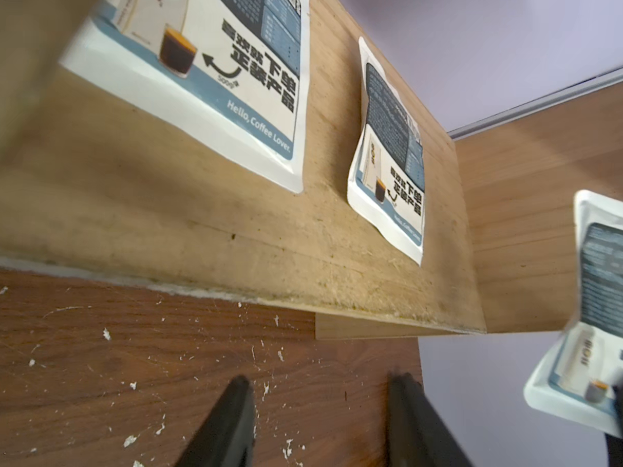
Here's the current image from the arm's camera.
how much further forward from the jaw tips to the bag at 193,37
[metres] 0.068 m ahead.
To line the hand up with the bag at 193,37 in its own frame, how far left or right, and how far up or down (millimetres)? Go 44 mm left and 76 mm up.
